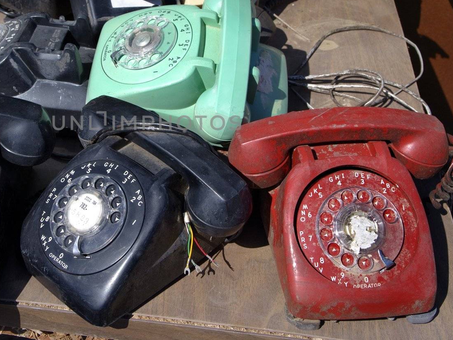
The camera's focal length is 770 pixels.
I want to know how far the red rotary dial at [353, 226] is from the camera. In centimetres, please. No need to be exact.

I'd estimate 70 cm.

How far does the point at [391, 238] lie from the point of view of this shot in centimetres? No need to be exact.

Estimated at 70 cm.

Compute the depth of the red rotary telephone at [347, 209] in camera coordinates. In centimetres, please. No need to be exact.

Somewhere near 71 cm.

